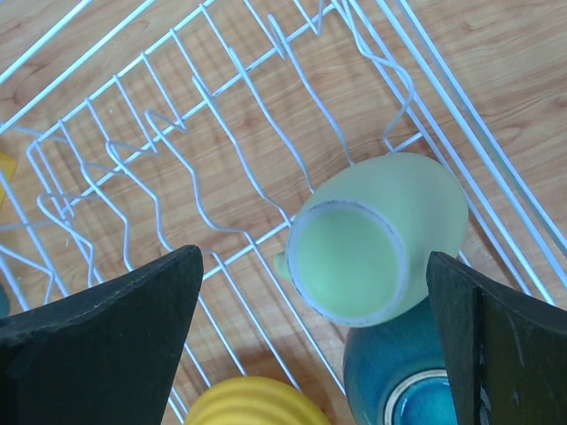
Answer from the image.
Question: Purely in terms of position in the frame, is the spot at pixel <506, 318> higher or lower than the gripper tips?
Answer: Lower

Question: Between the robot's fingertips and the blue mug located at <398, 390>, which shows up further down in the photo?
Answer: The blue mug located at <398, 390>

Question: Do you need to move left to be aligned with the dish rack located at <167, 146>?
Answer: Yes

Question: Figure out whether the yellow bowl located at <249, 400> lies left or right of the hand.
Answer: Left

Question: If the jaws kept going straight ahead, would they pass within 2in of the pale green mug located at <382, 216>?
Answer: Yes

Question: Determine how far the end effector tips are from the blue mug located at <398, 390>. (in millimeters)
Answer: 97mm

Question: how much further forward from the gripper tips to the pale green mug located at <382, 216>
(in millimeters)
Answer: 13mm

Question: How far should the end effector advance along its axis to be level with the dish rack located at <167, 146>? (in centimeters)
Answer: 16.1cm

